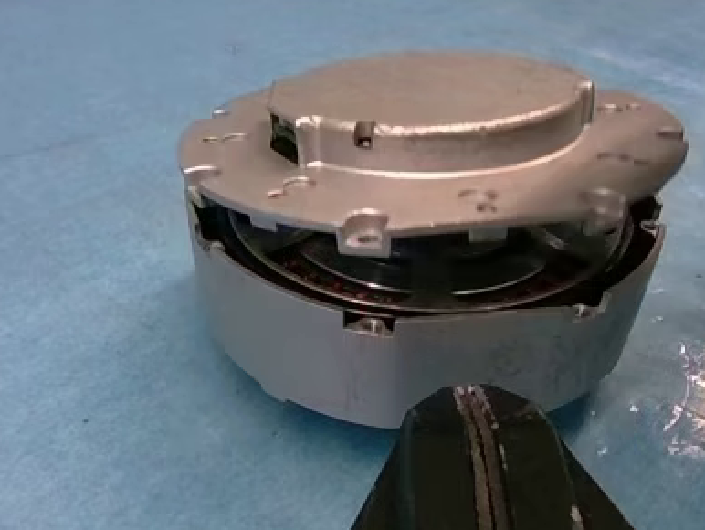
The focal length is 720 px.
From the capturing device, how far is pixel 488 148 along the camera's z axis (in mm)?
116

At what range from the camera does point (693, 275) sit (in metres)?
0.187

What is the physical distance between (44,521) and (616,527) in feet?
0.311

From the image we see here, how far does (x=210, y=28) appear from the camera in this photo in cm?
31.2

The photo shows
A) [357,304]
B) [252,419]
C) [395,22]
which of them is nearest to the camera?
[357,304]

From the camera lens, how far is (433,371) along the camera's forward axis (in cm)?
11.4

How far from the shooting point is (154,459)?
0.131 meters

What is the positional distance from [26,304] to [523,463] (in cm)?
12.9

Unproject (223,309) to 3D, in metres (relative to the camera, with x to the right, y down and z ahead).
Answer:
(-0.022, 0.008, 0.127)

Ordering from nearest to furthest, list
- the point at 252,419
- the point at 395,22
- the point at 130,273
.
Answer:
the point at 252,419 → the point at 130,273 → the point at 395,22

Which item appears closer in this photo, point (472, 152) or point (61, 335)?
point (472, 152)

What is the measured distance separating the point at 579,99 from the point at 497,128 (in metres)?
0.021

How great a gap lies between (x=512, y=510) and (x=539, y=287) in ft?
0.190

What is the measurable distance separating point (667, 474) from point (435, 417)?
7.2 centimetres

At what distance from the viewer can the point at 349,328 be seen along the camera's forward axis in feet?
0.371

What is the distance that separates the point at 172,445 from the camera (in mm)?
134

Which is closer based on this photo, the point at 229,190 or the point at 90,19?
the point at 229,190

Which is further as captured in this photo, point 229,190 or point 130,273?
point 130,273

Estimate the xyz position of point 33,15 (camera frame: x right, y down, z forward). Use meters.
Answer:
(-0.132, -0.103, 0.315)

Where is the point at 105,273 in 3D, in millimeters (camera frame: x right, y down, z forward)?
(-58, 2, 175)

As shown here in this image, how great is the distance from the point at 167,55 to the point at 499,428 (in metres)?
0.244

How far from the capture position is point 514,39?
0.323 meters

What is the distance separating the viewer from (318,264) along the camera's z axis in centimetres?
11.9
